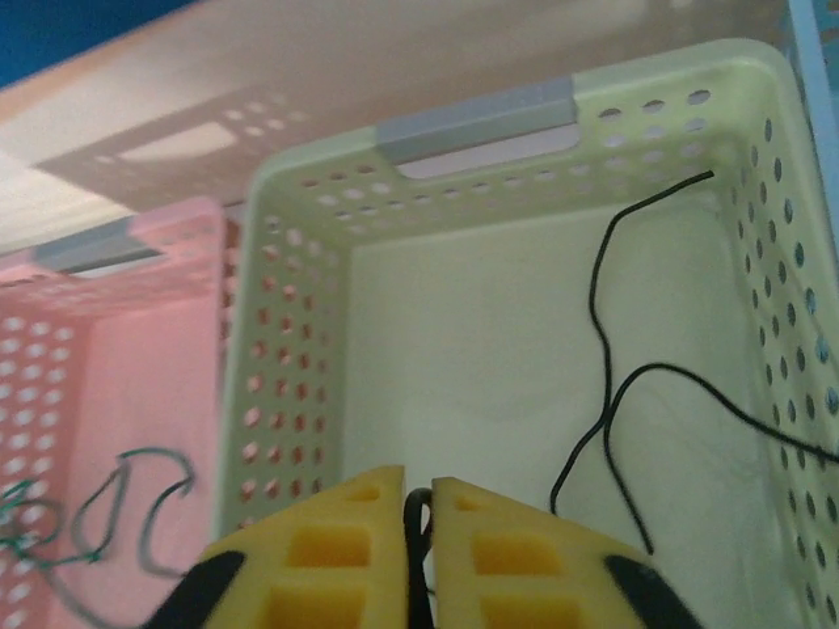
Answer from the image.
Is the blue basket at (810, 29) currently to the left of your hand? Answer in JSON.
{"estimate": false}
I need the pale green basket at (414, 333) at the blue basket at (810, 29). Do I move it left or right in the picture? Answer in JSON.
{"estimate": "right"}
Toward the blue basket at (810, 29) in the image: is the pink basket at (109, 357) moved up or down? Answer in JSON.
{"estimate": "up"}
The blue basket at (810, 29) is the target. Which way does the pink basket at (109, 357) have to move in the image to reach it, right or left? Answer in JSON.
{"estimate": "right"}
